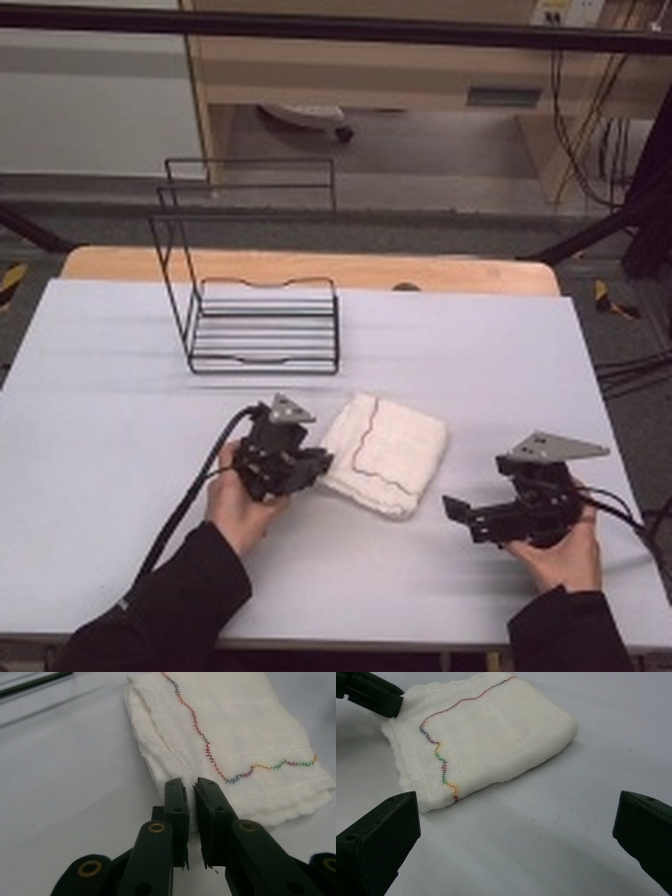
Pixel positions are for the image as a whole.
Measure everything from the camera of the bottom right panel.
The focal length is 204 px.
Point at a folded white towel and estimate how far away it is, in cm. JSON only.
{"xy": [486, 737], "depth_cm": 16.6}
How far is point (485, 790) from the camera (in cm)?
15.7
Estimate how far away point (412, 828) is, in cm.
8.4
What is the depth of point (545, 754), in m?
0.157
